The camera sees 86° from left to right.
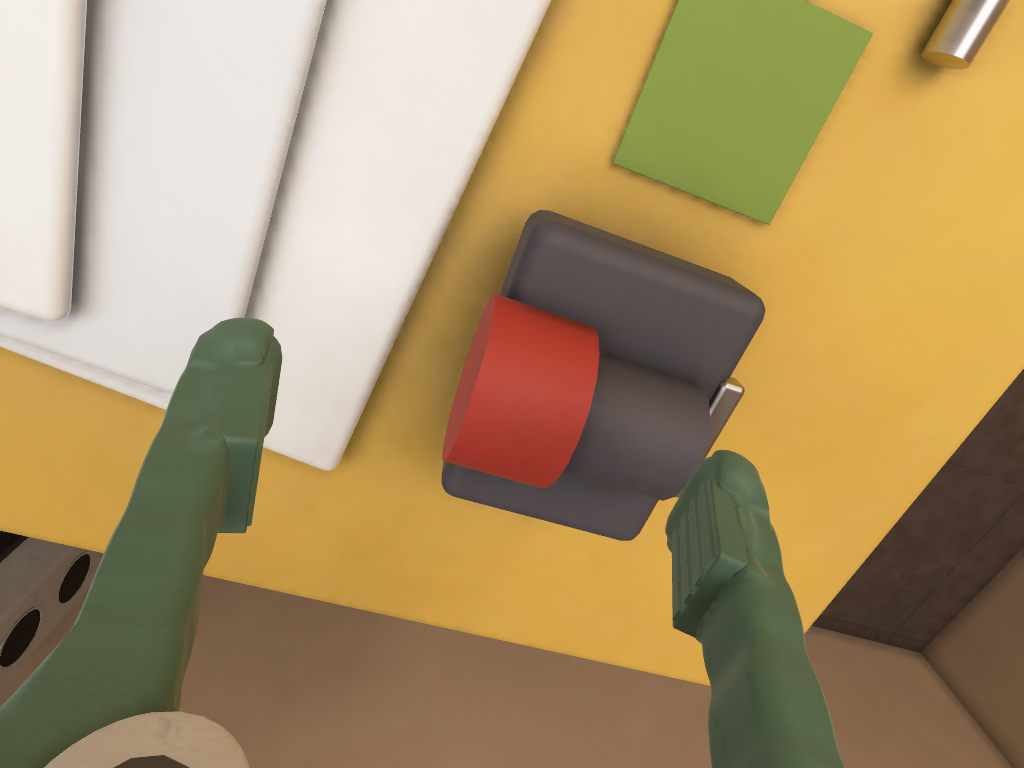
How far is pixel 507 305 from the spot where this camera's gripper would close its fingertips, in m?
0.074

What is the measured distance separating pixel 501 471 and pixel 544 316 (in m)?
0.059

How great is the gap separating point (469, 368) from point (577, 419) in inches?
2.06

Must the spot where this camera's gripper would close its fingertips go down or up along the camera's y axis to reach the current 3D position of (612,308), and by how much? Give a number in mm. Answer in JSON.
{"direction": "up", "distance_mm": 42}

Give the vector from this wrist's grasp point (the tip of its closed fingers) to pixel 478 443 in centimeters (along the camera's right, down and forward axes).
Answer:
(-0.6, 0.8, 5.3)

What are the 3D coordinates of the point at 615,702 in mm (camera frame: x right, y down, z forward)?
(193, 593, 1014)

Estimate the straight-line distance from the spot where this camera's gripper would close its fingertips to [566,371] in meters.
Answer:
0.059

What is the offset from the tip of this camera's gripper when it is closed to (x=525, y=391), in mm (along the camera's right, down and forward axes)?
(10, -10, 47)

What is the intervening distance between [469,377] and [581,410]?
0.045 metres

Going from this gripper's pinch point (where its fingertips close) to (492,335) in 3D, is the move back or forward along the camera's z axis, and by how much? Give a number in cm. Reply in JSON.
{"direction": "forward", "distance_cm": 4.9}

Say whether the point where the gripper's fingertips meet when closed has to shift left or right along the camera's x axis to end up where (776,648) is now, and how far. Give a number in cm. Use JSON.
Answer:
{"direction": "right", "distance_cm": 4.8}

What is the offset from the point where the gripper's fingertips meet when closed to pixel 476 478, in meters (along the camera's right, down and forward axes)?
(-0.011, 0.029, 0.105)

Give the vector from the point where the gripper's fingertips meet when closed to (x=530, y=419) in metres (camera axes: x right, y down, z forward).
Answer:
(0.011, -0.001, 0.049)

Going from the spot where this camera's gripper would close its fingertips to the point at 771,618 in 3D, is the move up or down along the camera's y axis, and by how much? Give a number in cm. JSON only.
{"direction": "down", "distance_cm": 2.7}

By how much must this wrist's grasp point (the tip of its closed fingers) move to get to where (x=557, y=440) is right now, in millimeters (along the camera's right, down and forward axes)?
(21, 6, 52)

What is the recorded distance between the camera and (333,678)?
0.873 meters

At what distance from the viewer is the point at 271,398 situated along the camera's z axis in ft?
0.393

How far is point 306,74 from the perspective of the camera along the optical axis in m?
0.202

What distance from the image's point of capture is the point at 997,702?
4.211ft

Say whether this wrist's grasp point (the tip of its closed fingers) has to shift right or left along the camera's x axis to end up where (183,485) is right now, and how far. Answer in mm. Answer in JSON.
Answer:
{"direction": "left", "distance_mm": 43}
